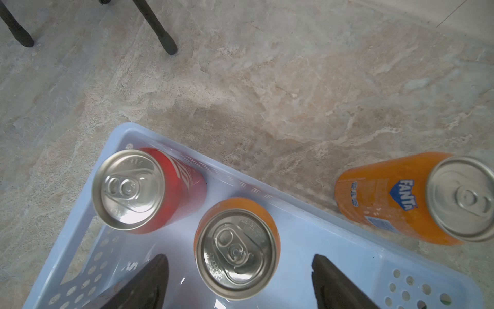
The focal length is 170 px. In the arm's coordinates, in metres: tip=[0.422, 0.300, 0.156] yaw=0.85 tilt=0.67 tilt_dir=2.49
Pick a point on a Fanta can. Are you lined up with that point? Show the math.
Fanta can: at (395, 198)
Spot straight below the gripper: (242, 251)
Gap right in the image ≈ 0.118 m
Gap up in the image ≈ 0.034 m
Image right, in the arm's axes = (cos(yaw), sin(yaw)) = (cos(0.85), sin(0.85)) = (0.660, 0.751)
Image up, in the arm's axes = (-sin(yaw), cos(yaw)) = (-0.751, 0.660)
Move = gap right · image right + gap up · image up = 0.118 · (0.660, 0.751) + 0.034 · (-0.751, 0.660) = (0.052, 0.111) m
New position = tip + move = (0.422, 0.300) + (0.052, 0.111) = (0.474, 0.411) m
Distance to move = √(0.052² + 0.111²) = 0.123 m
Lined up (within 0.02 m)? 0.123 ≥ 0.02, so no
